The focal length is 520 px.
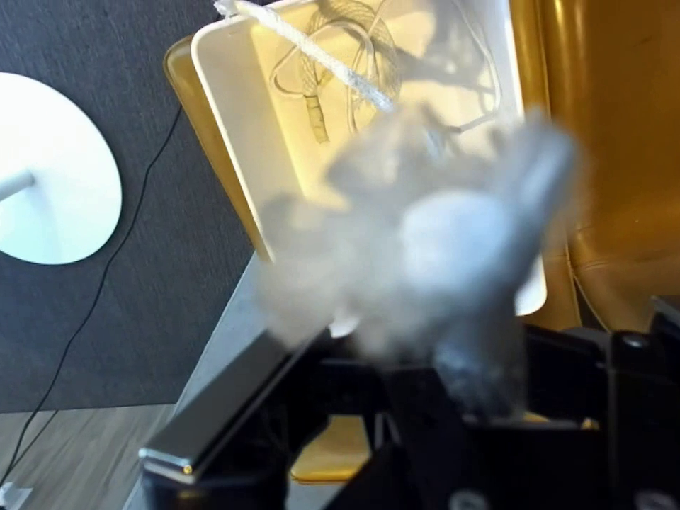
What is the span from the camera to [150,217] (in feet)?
5.24

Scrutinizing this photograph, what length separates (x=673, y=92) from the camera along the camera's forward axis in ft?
2.02

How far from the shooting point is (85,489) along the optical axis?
1.68m

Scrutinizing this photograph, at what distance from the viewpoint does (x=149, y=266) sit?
167.2cm

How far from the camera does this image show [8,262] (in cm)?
173.2

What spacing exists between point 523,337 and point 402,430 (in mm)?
64

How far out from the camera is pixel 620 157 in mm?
652

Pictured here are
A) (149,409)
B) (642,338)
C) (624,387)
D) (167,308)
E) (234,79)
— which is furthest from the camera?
(149,409)

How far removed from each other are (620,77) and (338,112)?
13.35 inches

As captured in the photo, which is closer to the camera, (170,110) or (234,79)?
(234,79)

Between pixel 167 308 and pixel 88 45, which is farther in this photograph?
pixel 167 308

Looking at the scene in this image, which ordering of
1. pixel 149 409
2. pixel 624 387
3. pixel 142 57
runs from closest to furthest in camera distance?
pixel 624 387 < pixel 142 57 < pixel 149 409

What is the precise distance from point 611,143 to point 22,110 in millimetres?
1515

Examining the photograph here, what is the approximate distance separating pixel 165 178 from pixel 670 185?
1290 mm

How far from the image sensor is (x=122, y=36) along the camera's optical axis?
138.4 centimetres

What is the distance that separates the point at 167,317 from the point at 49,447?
0.66 meters

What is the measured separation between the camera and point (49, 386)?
6.397 ft

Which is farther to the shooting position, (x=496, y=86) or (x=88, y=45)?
(x=88, y=45)

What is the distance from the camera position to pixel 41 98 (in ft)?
4.80

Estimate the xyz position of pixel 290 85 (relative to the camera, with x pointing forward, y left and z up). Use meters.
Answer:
(0.658, 0.063, 0.214)

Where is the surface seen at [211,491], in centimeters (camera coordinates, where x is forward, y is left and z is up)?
(8.2, 2.0, -3.7)

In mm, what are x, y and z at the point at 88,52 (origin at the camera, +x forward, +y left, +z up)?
(1411, 675, 546)

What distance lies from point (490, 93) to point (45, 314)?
5.656ft
